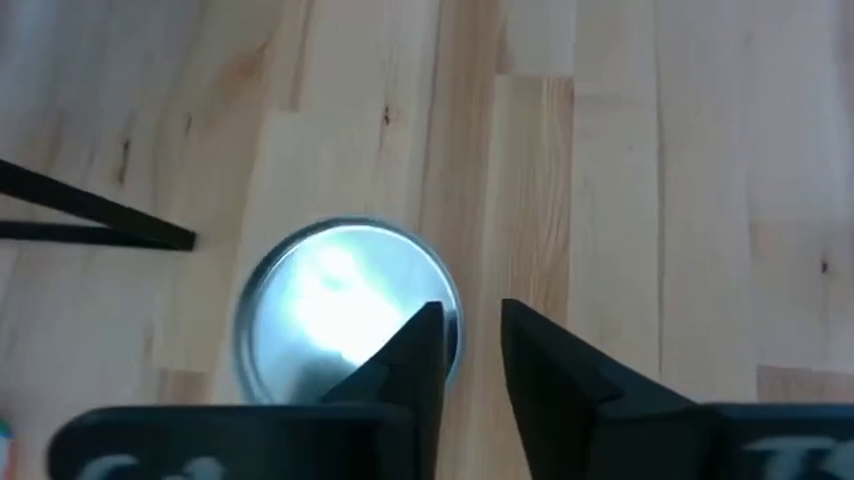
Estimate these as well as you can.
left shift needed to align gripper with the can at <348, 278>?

Yes

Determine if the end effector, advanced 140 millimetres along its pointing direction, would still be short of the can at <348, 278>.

No

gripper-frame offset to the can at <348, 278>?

53 millimetres to the left, then 38 millimetres down, then 109 millimetres forward

